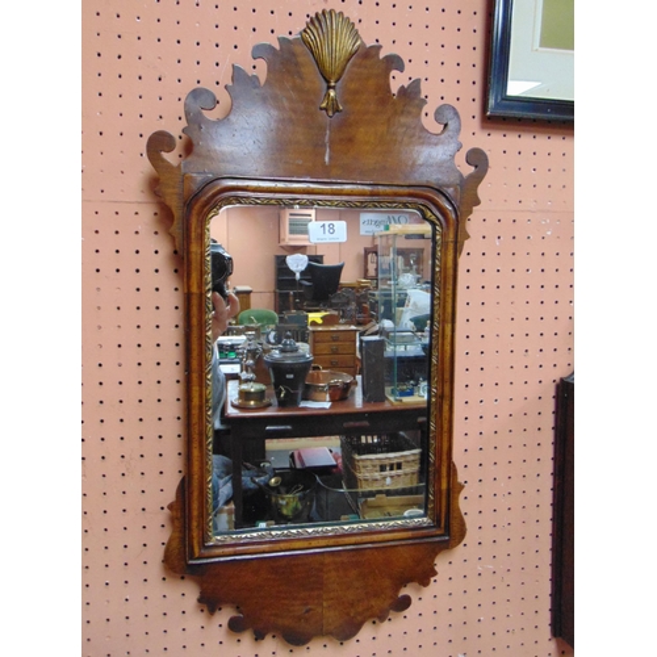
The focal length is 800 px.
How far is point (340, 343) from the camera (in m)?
1.066
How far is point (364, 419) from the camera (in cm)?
108.3
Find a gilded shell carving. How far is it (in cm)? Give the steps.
Position in the image: (331, 50)
Endpoints: (330, 9), (331, 116)
Size in pixels = sqrt((331 - 330)^2 + (116 - 9)^2) = 107 px
True size: about 13.3 cm
Distance from the camera = focal length * true size / size in pixels = 800 * 13.3 / 107 = 99.4 cm
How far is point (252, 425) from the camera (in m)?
1.053
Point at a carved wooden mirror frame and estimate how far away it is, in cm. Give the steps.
Position in the image: (316, 163)
Endpoints: (305, 641), (326, 11)
Size in pixels = sqrt((326 - 305)^2 + (641 - 11)^2) = 630 px
True size: about 81.1 cm
Distance from the camera = focal length * true size / size in pixels = 800 * 81.1 / 630 = 103.0 cm
